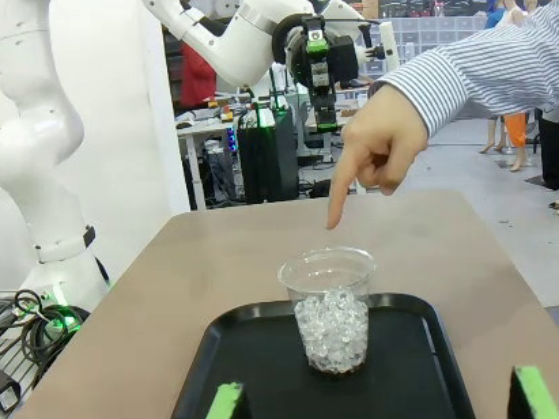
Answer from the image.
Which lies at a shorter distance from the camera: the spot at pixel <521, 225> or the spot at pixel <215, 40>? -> the spot at pixel <215, 40>
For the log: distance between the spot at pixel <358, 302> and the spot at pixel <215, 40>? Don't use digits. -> twenty-one inches
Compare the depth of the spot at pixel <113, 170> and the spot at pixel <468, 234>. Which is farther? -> the spot at pixel <113, 170>
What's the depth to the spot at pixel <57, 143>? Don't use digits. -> thirty-two inches
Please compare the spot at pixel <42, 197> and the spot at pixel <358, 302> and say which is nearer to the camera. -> the spot at pixel <358, 302>
